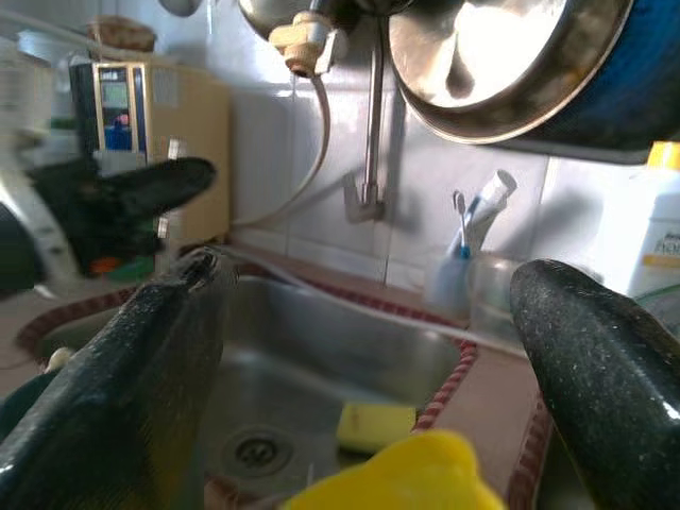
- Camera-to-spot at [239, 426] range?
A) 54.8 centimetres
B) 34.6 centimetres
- A
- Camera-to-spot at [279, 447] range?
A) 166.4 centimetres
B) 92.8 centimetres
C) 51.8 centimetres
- C
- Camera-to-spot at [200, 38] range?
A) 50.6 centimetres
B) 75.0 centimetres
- B
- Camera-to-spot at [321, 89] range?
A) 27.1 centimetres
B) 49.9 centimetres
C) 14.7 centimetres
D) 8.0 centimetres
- B
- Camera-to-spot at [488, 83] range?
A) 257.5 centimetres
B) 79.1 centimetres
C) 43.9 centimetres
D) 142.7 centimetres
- C
